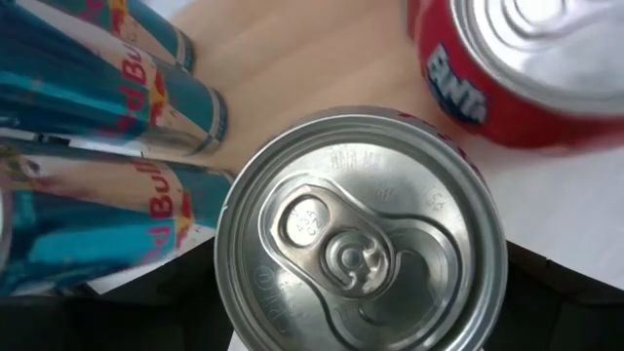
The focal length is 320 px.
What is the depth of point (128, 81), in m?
0.138
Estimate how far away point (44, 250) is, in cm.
9.1
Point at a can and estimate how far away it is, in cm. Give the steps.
Location: (361, 253)
Endpoints: (217, 229), (500, 229)
Apparent span = 500 - 217 = 283 px
Actual span ~ 6.3 cm
Depth = focal length * actual span / apparent span = 320 * 6.3 / 283 = 7.1 cm
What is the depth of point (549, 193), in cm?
19.8
